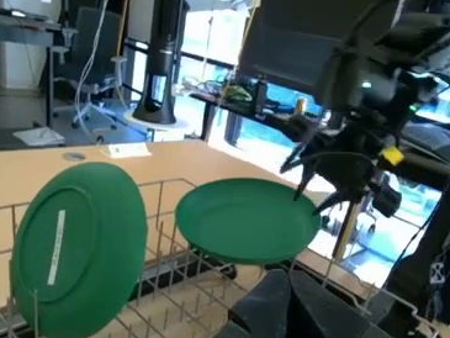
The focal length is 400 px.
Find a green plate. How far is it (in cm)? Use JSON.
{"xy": [78, 257], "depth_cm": 52.0}
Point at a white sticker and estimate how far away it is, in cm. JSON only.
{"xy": [62, 214], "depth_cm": 55.7}
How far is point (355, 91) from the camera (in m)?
0.415
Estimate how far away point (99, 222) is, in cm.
51.8
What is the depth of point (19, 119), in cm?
336.5
